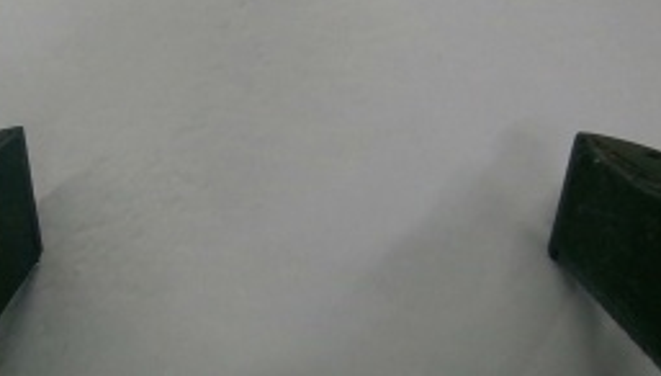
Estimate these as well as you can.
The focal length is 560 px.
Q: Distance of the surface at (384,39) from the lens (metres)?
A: ~0.12 m
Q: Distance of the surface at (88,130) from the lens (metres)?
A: ~0.10 m
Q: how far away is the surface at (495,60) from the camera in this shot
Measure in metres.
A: ~0.12 m
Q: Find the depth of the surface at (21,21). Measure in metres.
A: ~0.11 m
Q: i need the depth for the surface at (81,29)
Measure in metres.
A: ~0.11 m
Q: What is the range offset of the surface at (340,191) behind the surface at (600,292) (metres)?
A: ~0.02 m
